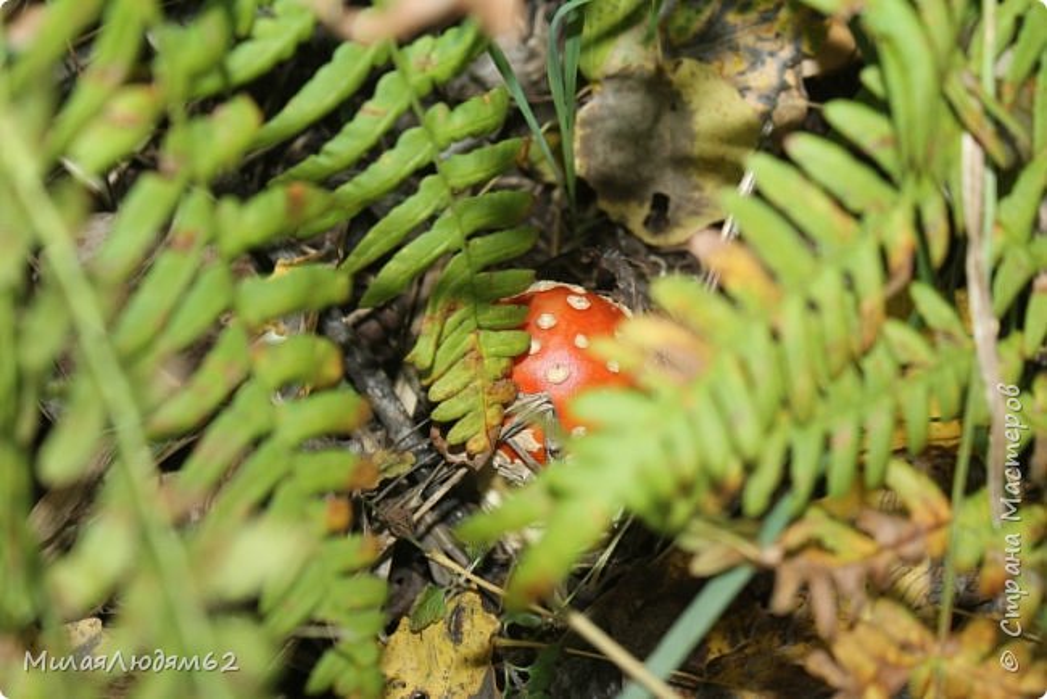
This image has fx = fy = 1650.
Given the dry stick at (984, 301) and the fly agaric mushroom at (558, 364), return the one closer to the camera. dry stick
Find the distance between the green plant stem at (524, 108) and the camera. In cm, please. 52.4
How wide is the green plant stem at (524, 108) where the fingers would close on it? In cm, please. 0.3
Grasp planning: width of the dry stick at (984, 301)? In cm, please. 0.6
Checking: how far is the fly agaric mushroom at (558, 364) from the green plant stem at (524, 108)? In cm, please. 8.6
